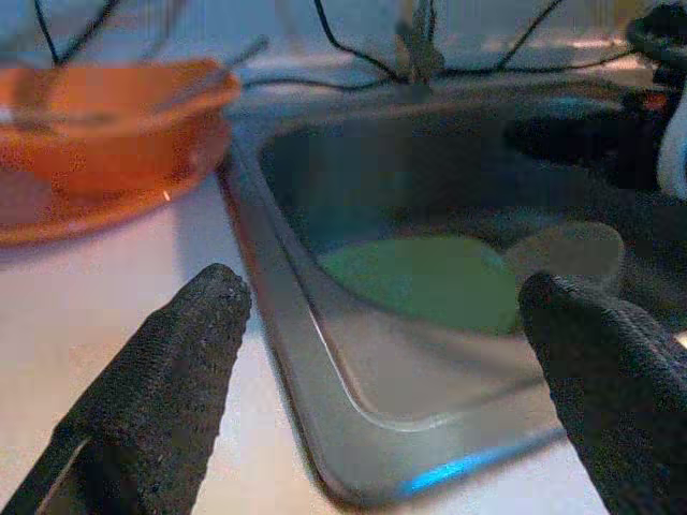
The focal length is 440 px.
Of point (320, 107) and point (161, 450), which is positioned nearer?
point (161, 450)

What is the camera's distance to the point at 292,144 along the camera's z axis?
0.411 m

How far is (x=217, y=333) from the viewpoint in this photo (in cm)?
8.2

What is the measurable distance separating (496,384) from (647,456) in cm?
10.0

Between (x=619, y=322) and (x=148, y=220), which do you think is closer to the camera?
(x=619, y=322)

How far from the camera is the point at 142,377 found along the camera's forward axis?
6.3 cm

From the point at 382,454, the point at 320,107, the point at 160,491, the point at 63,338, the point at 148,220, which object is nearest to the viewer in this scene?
the point at 160,491

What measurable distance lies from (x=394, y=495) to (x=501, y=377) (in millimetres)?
62

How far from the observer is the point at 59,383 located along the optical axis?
155mm

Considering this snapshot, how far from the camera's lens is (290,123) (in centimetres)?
41.7

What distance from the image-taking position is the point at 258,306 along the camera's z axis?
0.195m

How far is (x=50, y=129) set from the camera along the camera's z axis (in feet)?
0.886

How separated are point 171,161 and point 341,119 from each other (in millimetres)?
204

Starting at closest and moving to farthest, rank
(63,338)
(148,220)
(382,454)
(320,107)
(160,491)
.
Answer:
(160,491) → (382,454) → (63,338) → (148,220) → (320,107)

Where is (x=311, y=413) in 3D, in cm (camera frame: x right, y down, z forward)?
(-1.2, 5.2, 14.4)

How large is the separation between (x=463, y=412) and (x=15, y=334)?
0.178m

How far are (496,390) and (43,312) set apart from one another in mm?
188

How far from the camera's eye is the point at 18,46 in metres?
0.388

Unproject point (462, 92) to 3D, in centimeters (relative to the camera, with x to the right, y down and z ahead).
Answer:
(13.4, -19.2, 50.6)

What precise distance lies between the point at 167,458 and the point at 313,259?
0.559 feet

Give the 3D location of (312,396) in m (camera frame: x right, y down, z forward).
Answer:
(-0.012, 0.048, 0.150)

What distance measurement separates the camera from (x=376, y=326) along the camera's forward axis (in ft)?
0.607

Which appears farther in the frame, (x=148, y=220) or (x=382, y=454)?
(x=148, y=220)
